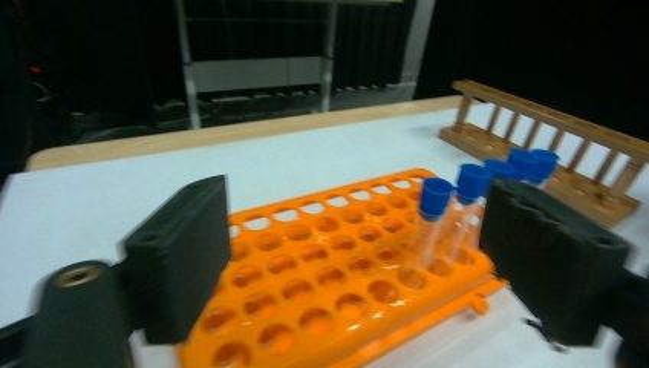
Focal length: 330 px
The span of the blue cap at (438, 187) from edge to edge is 1.3 centimetres.
The true length of the blue cap at (438, 187), not its pixel size, is 2.4 centimetres.
Of the wooden rack at (602, 201) and the orange rack at (314, 305), the one with the larger depth is the wooden rack.
